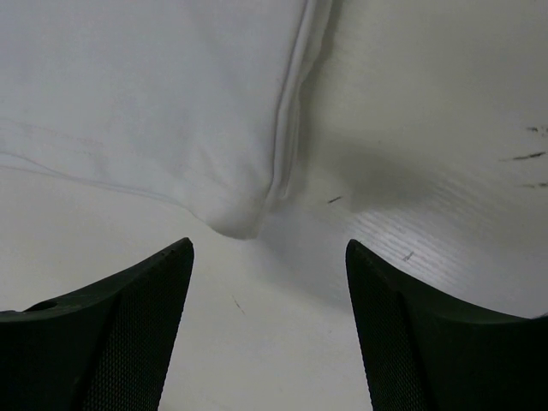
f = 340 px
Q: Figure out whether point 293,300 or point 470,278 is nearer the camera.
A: Point 470,278.
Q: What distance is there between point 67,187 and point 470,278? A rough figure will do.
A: 23 cm.
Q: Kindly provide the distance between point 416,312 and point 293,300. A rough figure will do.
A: 13 cm.
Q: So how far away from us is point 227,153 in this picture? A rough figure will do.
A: 16 cm.
